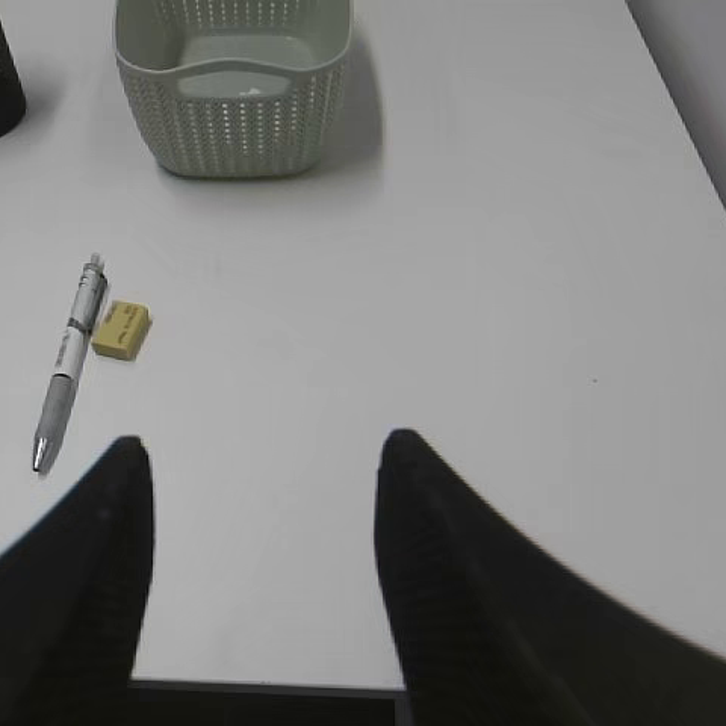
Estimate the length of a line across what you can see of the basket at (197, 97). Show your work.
True size ~ 13.1 cm
Opposite edges: (124, 88), (342, 88)
Size in pixels = 342 - 124 = 218 px
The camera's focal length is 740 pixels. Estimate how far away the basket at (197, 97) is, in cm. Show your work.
Distance = focal length * true size / size in pixels = 740 * 13.1 / 218 = 44.5 cm
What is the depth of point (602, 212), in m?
0.472
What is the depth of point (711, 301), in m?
0.427
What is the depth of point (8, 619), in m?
0.071
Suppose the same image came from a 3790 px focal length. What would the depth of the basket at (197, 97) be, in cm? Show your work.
Distance = focal length * true size / size in pixels = 3790 * 13.1 / 218 = 227.7 cm
